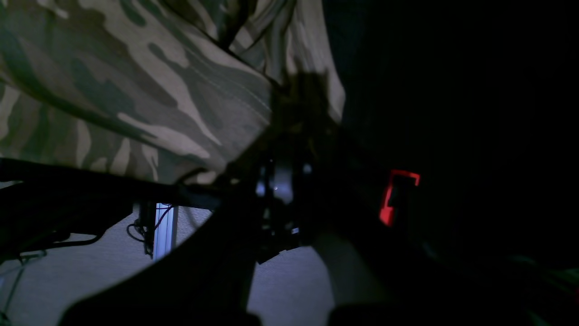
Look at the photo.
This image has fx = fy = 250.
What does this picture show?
A dark view past a shadowed gripper shows camouflage-patterned fabric, a pale surface below it, some thin dark cables and a small bright red object on the right.
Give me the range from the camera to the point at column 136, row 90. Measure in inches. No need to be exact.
That's 7 in.
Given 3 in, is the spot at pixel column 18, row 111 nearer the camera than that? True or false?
false
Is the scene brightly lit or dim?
The scene is dim, with large parts of it lost in near-black shadow.
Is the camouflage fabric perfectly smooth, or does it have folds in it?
It has folds in it.
